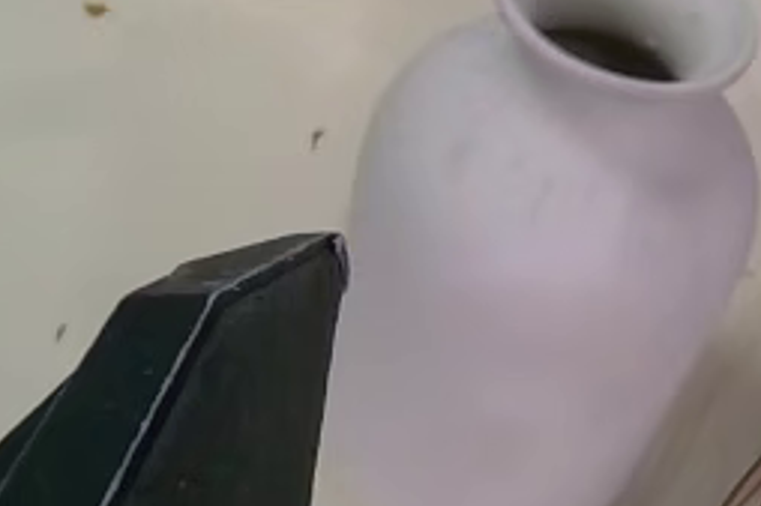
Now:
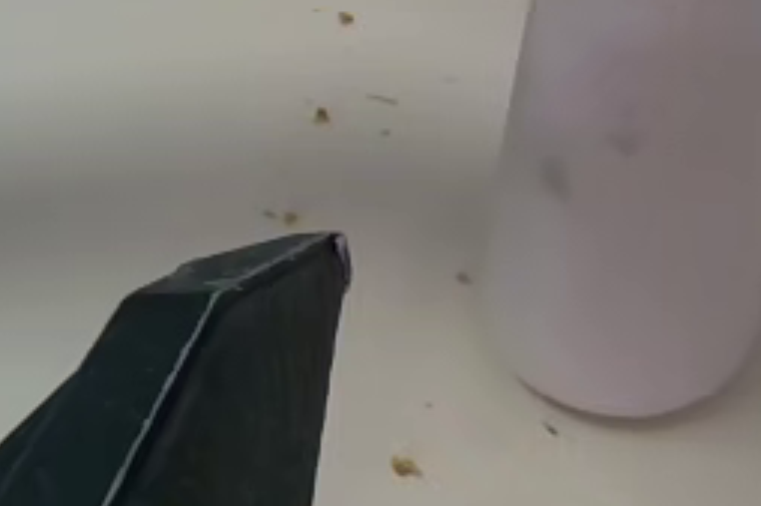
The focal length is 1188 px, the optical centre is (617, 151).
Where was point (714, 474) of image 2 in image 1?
[365, 6]
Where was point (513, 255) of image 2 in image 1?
out of view
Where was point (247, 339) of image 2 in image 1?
on the gripper
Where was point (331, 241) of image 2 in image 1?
on the gripper
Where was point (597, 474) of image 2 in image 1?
[267, 9]
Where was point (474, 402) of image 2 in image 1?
out of view
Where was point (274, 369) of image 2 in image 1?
on the gripper
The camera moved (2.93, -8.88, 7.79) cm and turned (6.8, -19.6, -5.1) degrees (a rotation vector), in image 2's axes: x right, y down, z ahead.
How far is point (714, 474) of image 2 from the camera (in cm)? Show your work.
In image 1: (365, 6)
Lens distortion: small
With the camera's turn undone = (365, 6) rotated by (-6.8, 19.6, 5.1) degrees = (784, 146)
Shift in y = 146 − 474 = -328 px
Pixels from centre = 146 − 151 = -5 px
Depth = (focal length × move down − pixels from centre × move ahead) / shift = (1188 × (-8.88) − (-5) × 7.79) / (-328) = (-10549.44 − (-38.95)) / (-328) = -10510.49 / (-328) = 32.0 cm
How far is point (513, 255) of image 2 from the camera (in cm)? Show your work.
In image 1: out of view, so can't triangulate
Depth by eye ≈ 30.7 cm
